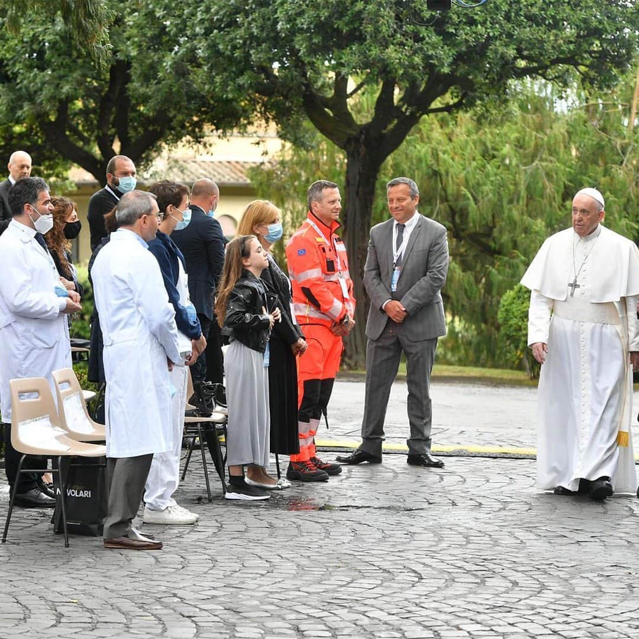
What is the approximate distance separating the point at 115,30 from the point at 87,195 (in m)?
39.0

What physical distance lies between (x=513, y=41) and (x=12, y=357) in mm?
19126

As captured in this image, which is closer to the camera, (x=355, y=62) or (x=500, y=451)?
(x=500, y=451)

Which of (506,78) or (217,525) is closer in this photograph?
(217,525)

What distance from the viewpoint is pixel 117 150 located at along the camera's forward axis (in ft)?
201

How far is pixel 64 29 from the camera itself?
1436 inches

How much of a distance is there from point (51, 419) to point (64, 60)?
2763 centimetres

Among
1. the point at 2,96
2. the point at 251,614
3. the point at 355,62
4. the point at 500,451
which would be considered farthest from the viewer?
the point at 2,96

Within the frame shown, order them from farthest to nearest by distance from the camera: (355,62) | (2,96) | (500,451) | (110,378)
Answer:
(2,96) → (355,62) → (500,451) → (110,378)

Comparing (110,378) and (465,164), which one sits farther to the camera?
(465,164)

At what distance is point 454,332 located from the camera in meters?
42.7

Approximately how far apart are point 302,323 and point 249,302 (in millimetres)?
1792

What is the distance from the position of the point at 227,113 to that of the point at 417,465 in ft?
83.6

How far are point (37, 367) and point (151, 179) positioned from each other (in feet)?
142

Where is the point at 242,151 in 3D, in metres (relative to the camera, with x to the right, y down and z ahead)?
(-3.10, -6.76, 79.30)

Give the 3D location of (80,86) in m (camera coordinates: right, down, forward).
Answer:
(-4.77, -4.65, 39.42)

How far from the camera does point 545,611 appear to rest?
948 cm

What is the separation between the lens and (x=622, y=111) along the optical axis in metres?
43.6

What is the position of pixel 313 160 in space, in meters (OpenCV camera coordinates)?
(-0.14, -3.66, 45.50)

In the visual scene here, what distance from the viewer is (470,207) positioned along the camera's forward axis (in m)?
42.4

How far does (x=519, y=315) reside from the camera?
105ft

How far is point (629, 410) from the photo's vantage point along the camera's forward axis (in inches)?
578

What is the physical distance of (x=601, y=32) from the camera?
104 ft
